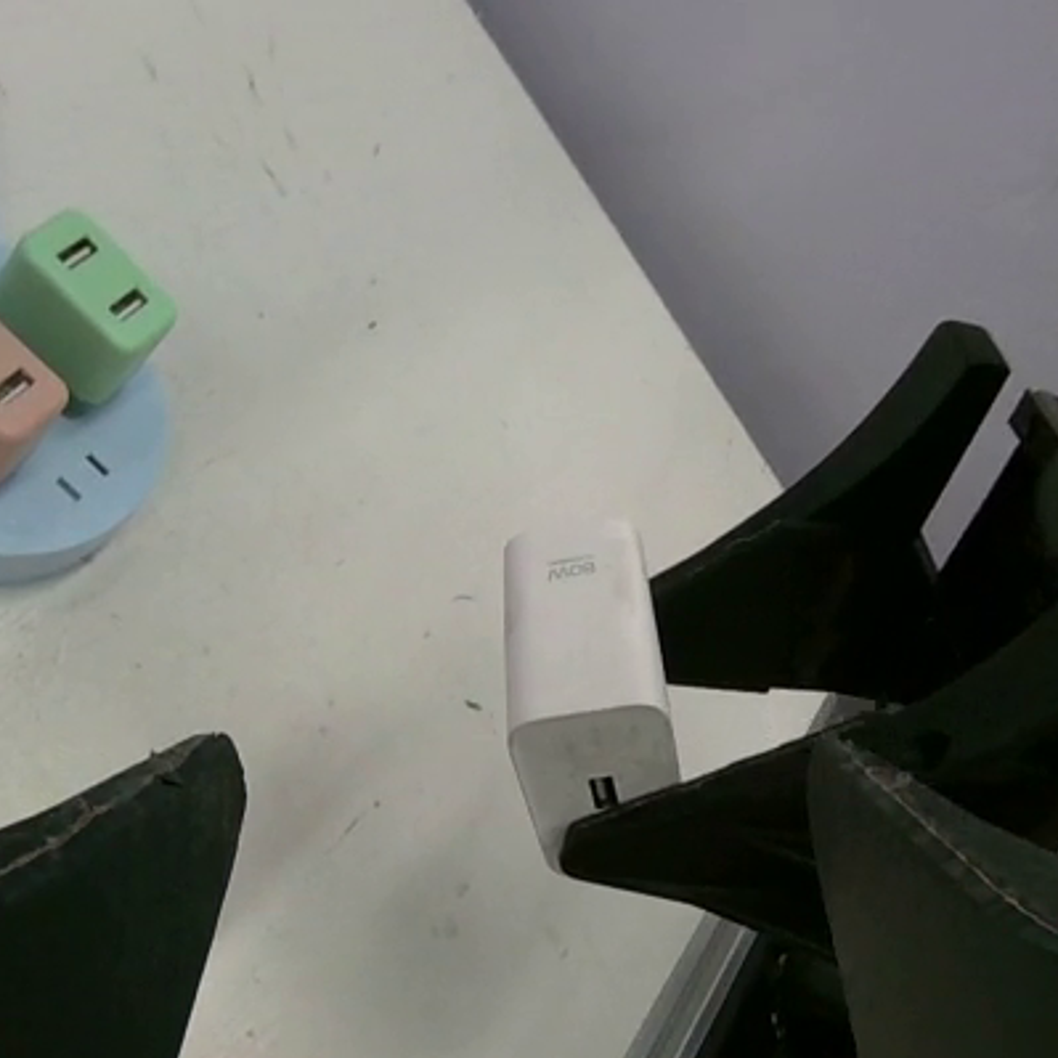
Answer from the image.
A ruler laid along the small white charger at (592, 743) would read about 6.2cm.
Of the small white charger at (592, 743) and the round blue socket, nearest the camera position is the small white charger.
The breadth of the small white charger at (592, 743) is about 3.0cm.
